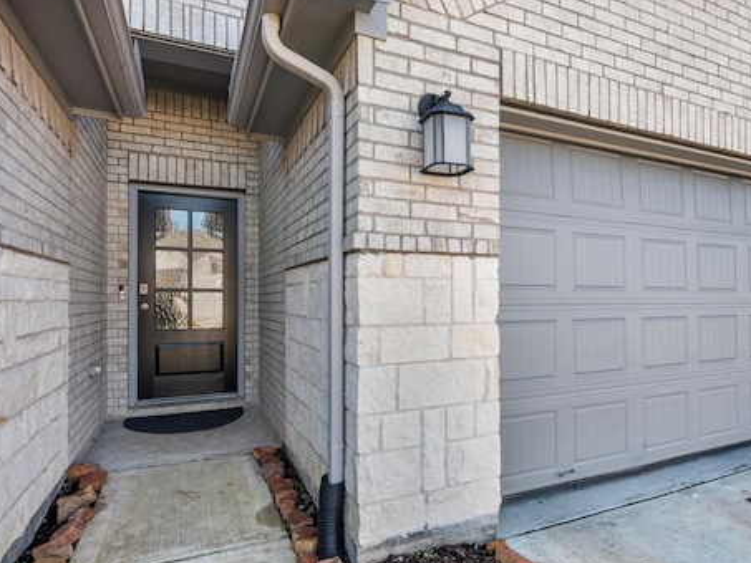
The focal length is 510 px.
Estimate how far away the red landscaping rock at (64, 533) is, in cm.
246.1
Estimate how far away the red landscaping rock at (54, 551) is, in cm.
229.5
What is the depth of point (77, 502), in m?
2.754
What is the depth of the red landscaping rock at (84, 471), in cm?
318.3
